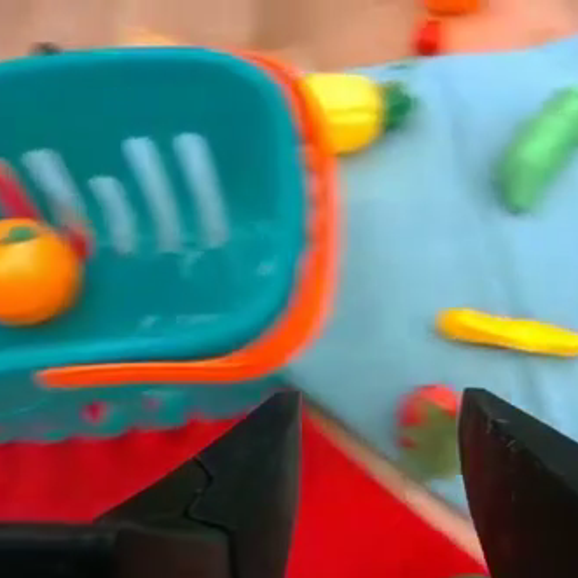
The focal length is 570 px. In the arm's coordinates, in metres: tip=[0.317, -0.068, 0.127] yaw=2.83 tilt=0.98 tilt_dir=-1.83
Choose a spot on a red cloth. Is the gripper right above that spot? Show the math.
Red cloth: pixel (372, 556)
Where the gripper would land: (375, 573)
Gap right in the image ≈ 0.000 m
Gap up in the image ≈ 0.006 m
Image right, in the arm's axes = (cos(yaw), sin(yaw)) = (cos(2.83), sin(2.83)) = (-0.952, 0.307)
Image up, in the arm's axes = (-sin(yaw), cos(yaw)) = (-0.307, -0.952)
Move = gap right × image right + gap up × image up = 0.000 × (-0.952, 0.307) + 0.006 × (-0.307, -0.952) = (-0.002, -0.006) m
New position = tip + move = (0.317, -0.068) + (-0.002, -0.006) = (0.315, -0.074) m
Distance to move = √((-0.002)² + (-0.006)²) = 0.006 m
Lined up (within 0.02 m)? 0.006 < 0.02, so yes
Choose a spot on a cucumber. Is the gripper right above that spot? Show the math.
Cucumber: pixel (557, 130)
Where the gripper would land: (375, 573)
Gap right in the image ≈ 0.111 m
Gap up in the image ≈ 0.216 m
Image right, in the arm's axes = (cos(yaw), sin(yaw)) = (cos(2.83), sin(2.83)) = (-0.952, 0.307)
Image up, in the arm's axes = (-sin(yaw), cos(yaw)) = (-0.307, -0.952)
Move = gap right × image right + gap up × image up = 0.111 × (-0.952, 0.307) + 0.216 × (-0.307, -0.952) = (-0.172, -0.172) m
New position = tip + move = (0.317, -0.068) + (-0.172, -0.172) = (0.145, -0.240) m
Distance to move = √((-0.172)² + (-0.172)²) = 0.243 m
Lined up (within 0.02 m)? 0.243 ≥ 0.02, so no
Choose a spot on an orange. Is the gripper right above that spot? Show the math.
Orange: pixel (14, 269)
Where the gripper would land: (375, 573)
Gap right in the image ≈ -0.162 m
Gap up in the image ≈ 0.125 m
Image right, in the arm's axes = (cos(yaw), sin(yaw)) = (cos(2.83), sin(2.83)) = (-0.952, 0.307)
Image up, in the arm's axes = (-sin(yaw), cos(yaw)) = (-0.307, -0.952)
Move = gap right × image right + gap up × image up = -0.162 × (-0.952, 0.307) + 0.125 × (-0.307, -0.952) = (0.116, -0.169) m
New position = tip + move = (0.317, -0.068) + (0.116, -0.169) = (0.433, -0.237) m
Distance to move = √(0.116² + (-0.169)²) = 0.205 m
Lined up (within 0.02 m)? 0.205 ≥ 0.02, so no
